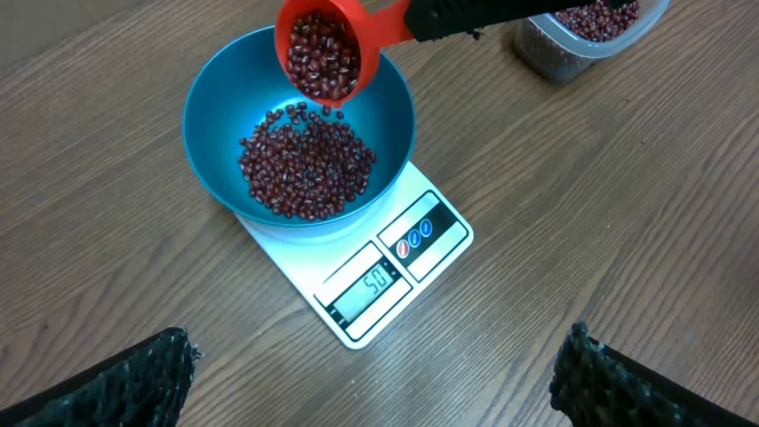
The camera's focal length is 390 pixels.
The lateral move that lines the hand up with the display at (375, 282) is 5 millimeters to the left.
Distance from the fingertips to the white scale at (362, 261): 235 millimeters.
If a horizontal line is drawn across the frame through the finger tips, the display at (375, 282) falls above it.
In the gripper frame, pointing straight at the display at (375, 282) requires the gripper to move down.
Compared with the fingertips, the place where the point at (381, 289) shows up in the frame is higher.
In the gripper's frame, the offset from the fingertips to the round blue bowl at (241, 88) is 117 millimeters to the left, 26 millimeters up and 261 millimeters forward.
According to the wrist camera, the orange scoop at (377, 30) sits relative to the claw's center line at 70 millimeters up.
